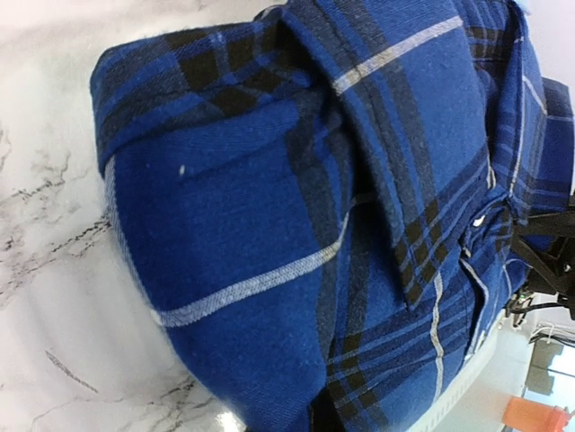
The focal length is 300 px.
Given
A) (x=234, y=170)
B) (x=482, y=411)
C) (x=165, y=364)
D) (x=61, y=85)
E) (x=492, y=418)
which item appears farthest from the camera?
(x=492, y=418)

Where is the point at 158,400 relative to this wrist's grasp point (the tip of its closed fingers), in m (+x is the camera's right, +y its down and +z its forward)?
(-0.062, 0.028, 0.020)

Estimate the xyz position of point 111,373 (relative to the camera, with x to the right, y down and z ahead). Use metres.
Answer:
(-0.077, 0.064, 0.102)

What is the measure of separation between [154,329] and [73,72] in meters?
0.111

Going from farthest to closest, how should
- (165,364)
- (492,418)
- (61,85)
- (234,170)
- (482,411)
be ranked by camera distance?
(492,418), (482,411), (165,364), (61,85), (234,170)

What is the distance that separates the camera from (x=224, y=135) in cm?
6.2

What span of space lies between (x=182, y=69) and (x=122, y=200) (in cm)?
3.6

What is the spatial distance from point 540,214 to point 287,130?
7.79 inches

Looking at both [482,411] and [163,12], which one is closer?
[163,12]

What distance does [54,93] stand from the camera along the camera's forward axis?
0.085 m

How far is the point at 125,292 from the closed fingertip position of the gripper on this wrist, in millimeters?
74

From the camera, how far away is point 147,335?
0.111 m

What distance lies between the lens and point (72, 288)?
9.4cm

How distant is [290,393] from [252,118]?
67mm

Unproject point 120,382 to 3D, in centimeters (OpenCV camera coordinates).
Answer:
(-7.4, 6.9, 10.4)

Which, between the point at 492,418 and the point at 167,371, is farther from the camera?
the point at 492,418

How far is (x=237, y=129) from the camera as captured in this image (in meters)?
0.064

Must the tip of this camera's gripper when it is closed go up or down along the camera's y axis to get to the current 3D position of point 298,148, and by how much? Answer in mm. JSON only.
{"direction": "up", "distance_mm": 70}

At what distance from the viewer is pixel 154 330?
0.113 meters

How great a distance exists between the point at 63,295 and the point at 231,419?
102 millimetres

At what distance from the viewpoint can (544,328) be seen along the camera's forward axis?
0.525 metres

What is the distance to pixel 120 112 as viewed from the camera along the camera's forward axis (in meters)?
0.062

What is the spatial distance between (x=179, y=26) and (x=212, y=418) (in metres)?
0.186

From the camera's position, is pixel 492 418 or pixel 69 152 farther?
pixel 492 418

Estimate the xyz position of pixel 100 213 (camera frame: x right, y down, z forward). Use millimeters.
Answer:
(-74, -3, 100)

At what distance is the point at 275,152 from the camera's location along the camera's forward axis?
0.068 meters

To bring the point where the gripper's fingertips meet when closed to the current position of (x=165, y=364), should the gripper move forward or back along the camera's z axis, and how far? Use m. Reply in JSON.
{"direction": "forward", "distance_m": 0.022}
